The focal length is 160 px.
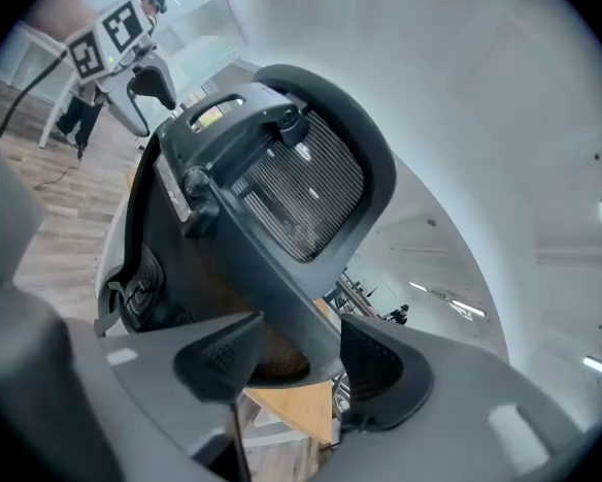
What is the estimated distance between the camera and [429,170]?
1.21 m

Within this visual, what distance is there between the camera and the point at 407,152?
4.080ft

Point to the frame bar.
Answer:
[269, 276]

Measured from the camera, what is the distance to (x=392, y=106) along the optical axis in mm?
1268

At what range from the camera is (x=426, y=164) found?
121.3 cm

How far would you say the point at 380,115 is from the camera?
129.2cm

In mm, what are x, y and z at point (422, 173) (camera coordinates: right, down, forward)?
(1181, -650, 1218)

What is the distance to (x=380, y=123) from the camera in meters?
1.29

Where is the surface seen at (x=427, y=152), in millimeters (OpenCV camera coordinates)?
(1308, -914, 1211)

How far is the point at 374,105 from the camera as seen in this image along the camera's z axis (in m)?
1.30

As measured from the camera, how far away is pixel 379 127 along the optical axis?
1289 mm
